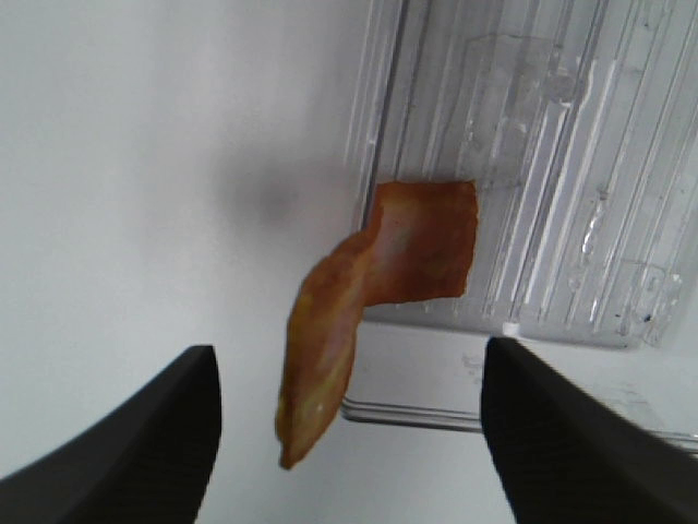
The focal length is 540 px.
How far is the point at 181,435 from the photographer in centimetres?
9.6

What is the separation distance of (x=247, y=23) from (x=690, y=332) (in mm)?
200

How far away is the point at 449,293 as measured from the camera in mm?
192

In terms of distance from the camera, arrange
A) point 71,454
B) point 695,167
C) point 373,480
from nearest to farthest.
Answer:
point 71,454 < point 695,167 < point 373,480

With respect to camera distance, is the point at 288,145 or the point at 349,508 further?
the point at 349,508

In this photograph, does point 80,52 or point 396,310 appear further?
point 396,310

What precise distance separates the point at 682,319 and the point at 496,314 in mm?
74

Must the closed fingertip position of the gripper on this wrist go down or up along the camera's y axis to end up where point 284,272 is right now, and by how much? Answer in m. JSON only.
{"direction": "up", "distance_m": 0.020}

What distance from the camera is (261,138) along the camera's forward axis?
176 millimetres

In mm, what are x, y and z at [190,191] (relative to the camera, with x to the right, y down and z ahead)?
(-52, -16, 179)

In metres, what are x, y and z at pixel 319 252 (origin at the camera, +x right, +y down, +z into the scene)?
(-0.010, 0.005, 0.190)

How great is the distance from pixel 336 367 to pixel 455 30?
0.377ft

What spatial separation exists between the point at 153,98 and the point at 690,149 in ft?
0.598

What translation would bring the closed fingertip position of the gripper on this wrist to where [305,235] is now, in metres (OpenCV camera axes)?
(-0.014, -0.033, 0.067)

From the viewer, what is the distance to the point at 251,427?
0.682 feet

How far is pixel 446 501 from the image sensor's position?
227mm

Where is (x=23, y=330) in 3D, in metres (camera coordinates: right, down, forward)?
(-0.112, 0.032, 0.188)

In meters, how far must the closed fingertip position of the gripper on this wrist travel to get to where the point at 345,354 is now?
0.006

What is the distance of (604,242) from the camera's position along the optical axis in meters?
0.198

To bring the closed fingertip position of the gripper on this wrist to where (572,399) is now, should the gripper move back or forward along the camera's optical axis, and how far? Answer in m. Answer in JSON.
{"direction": "back", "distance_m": 0.030}

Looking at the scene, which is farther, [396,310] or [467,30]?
[396,310]

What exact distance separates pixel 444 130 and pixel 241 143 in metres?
0.068

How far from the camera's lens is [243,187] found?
0.181 metres

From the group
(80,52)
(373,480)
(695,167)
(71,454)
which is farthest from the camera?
(373,480)

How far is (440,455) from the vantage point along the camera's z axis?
0.220 meters

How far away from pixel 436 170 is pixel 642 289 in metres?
0.094

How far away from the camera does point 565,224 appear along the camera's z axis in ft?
0.638
